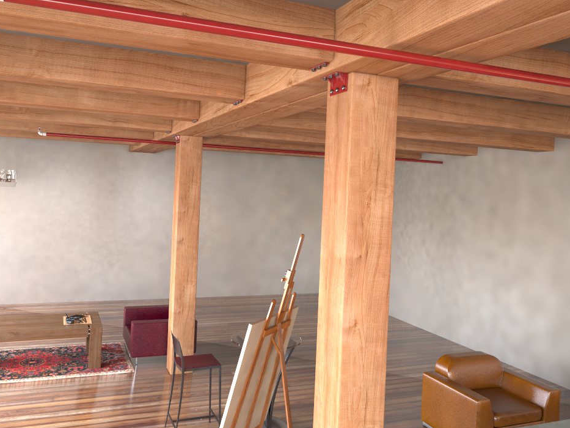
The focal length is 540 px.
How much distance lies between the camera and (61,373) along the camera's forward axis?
686cm

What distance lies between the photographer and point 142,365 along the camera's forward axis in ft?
24.0

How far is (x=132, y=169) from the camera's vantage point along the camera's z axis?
11.2 m

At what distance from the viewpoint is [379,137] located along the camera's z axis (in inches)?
115

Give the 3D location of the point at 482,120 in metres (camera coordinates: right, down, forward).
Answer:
(1.84, -0.88, 5.04)

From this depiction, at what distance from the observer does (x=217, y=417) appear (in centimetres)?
545

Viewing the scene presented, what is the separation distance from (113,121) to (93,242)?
508cm

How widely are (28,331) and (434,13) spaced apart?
21.1 ft

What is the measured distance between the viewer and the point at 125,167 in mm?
11152

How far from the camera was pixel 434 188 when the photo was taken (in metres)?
9.77

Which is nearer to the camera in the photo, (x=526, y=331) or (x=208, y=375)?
(x=208, y=375)

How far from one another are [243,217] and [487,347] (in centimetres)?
583

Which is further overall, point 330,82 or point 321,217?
point 321,217

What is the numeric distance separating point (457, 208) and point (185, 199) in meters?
4.75

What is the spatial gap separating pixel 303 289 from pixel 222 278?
202cm

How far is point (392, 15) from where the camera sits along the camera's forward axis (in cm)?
230

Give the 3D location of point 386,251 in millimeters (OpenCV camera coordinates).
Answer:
(555, 205, 2979)

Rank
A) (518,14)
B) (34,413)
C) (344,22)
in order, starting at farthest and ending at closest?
(34,413)
(344,22)
(518,14)

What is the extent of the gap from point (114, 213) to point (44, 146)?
1871 millimetres

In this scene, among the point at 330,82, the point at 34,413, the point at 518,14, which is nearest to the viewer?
the point at 518,14

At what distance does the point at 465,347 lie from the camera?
29.3 feet

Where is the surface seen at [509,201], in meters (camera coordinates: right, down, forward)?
(3.36, -0.19, 8.14)

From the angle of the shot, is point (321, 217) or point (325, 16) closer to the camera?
point (325, 16)
